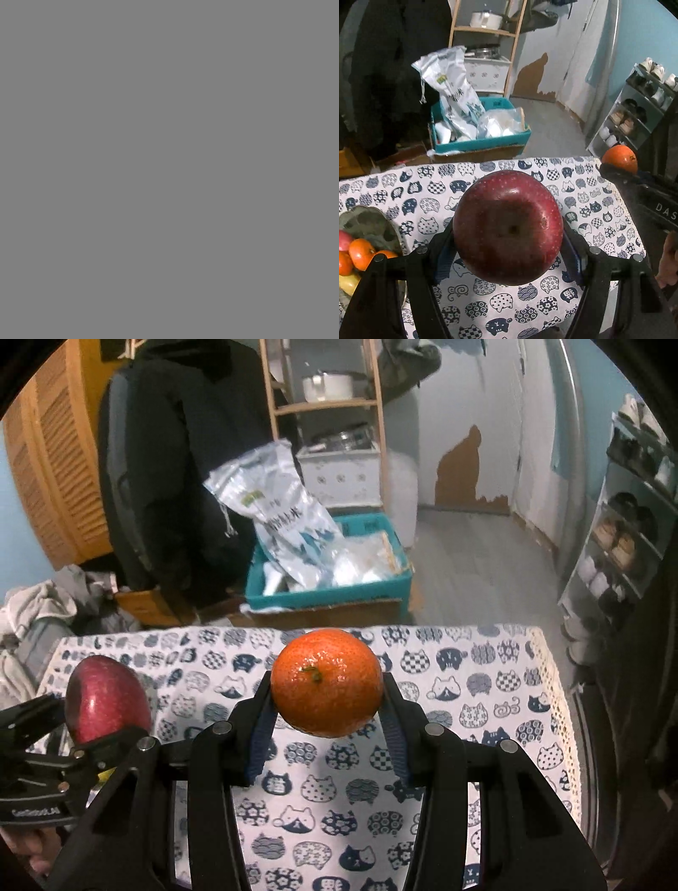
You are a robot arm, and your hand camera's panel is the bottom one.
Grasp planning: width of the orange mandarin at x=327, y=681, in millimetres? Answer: 43
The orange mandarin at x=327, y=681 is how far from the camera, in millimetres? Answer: 88
